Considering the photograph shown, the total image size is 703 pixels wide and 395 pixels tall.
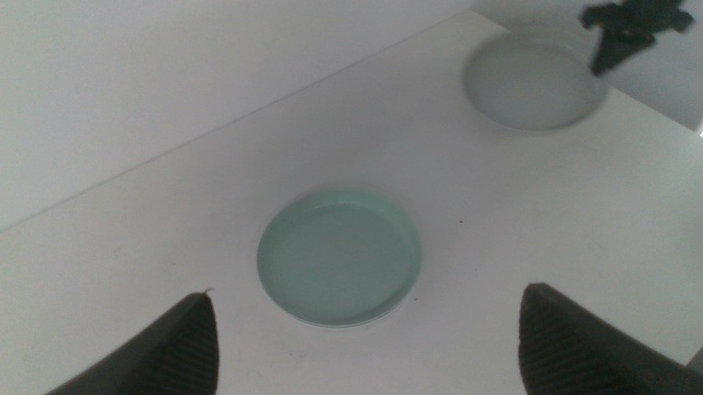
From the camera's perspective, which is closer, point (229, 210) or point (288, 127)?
point (229, 210)

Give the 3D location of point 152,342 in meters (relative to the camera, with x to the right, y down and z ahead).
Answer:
(-0.037, 0.026, 0.091)

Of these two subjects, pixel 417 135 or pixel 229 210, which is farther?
pixel 417 135

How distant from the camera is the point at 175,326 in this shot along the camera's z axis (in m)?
0.10

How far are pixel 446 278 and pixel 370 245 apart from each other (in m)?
0.09

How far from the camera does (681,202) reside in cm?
60.6

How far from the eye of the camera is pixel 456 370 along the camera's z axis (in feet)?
1.60

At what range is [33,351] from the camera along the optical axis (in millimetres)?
517

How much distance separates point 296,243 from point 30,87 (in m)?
0.33

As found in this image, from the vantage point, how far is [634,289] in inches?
21.15

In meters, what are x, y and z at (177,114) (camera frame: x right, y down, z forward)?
(-0.240, -0.114, 0.666)

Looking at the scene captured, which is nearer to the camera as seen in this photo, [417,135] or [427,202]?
[427,202]

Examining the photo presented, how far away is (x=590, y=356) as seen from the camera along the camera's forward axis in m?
0.09

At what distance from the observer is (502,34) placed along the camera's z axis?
83.1 centimetres

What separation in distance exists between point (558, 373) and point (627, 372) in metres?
0.02

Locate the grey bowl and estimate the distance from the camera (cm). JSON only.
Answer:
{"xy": [532, 85], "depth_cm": 75.0}

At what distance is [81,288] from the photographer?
1.847ft

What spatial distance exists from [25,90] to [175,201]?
0.20 m
